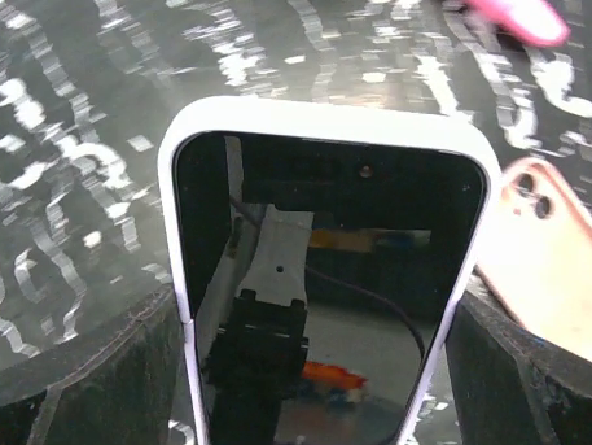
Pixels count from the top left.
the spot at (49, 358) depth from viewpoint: 3.6 in
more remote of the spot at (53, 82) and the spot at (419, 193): The spot at (53, 82)
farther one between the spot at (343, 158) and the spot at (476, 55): The spot at (476, 55)
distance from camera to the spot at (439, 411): 11.9 in
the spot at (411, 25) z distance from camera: 12.3 in
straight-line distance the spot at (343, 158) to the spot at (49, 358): 2.7 in
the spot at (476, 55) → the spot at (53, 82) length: 9.9 in
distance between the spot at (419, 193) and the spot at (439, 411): 9.1 in
